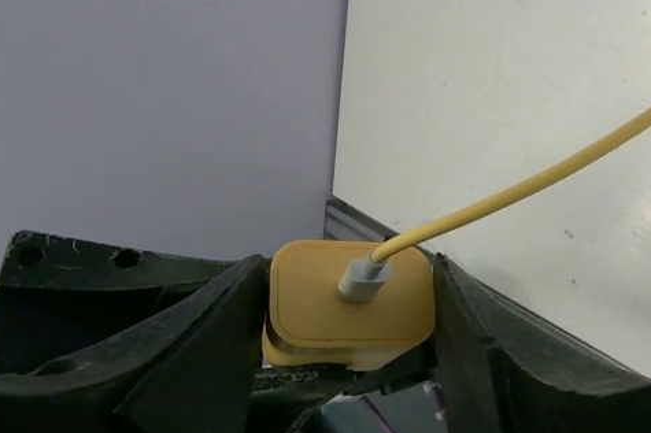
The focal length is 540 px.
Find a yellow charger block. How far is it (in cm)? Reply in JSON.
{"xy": [311, 329], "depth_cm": 12.8}
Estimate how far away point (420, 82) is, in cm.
59.8
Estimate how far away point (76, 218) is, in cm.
60.8
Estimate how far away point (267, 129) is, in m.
0.711
